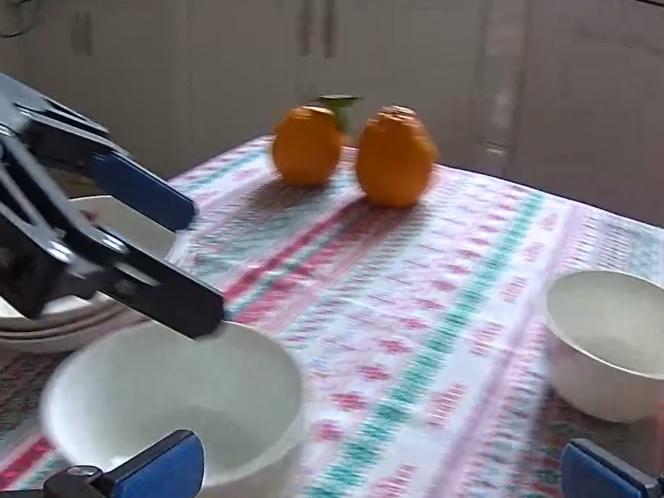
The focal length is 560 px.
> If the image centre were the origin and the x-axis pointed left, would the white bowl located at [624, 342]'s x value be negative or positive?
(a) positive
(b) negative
b
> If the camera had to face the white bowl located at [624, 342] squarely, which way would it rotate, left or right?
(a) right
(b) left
a
